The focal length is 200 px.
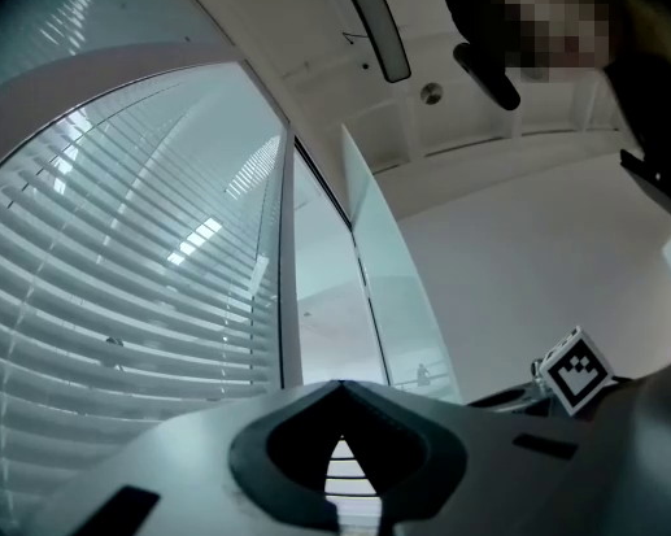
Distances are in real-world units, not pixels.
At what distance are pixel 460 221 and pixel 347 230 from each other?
100.1cm

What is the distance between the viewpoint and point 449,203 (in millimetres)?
1648

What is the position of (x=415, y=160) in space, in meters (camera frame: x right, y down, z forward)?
(1.064, -1.472, 2.365)

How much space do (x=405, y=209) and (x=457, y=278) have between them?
107.4 cm

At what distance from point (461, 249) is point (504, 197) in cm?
73.5

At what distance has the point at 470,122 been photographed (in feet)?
6.443

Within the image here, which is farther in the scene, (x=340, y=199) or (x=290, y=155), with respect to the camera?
(x=340, y=199)

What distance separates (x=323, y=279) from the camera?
82.91 inches

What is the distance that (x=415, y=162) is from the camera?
7.777 feet

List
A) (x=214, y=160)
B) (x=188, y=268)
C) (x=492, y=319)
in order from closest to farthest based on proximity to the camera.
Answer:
1. (x=188, y=268)
2. (x=214, y=160)
3. (x=492, y=319)

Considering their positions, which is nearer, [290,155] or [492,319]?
[290,155]

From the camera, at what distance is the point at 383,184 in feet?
7.974

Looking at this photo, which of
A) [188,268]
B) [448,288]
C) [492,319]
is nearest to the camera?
[188,268]

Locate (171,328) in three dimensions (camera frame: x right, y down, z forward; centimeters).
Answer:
(-17.4, 6.1, 16.8)

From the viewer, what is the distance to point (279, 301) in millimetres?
333

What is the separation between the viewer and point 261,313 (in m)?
0.291

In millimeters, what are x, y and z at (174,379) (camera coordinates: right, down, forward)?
(-162, 107, 146)

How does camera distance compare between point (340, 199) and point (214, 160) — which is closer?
point (214, 160)

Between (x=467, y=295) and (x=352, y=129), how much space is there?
7.297ft

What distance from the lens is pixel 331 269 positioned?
6.917ft

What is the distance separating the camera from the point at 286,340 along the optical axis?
0.301 meters

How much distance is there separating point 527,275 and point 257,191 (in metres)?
1.756

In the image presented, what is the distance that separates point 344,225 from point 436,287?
34.38 inches
